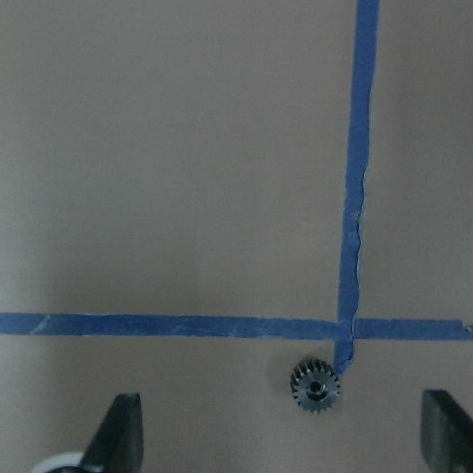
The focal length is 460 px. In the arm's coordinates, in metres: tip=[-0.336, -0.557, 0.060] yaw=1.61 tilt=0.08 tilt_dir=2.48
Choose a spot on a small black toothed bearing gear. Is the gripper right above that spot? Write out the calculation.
Small black toothed bearing gear: pixel (315, 388)
Going straight down, the gripper lands at: (264, 353)
Gap right in the picture ≈ 0.023 m
Gap up in the picture ≈ -0.015 m
Picture right, in the arm's axes = (cos(yaw), sin(yaw)) = (cos(1.61), sin(1.61)) = (-0.039, 0.999)
Picture up, in the arm's axes = (-sin(yaw), cos(yaw)) = (-0.999, -0.039)
Move = gap right × picture right + gap up × picture up = 0.023 × (-0.039, 0.999) + (-0.015) × (-0.999, -0.039) = (0.014, 0.024) m
Target = tip + move = (-0.336, -0.557) + (0.014, 0.024) = (-0.322, -0.533) m
Length of the move = √(0.014² + 0.024²) = 0.028 m
Lined up (within 0.02 m)? 0.028 ≥ 0.02, so no
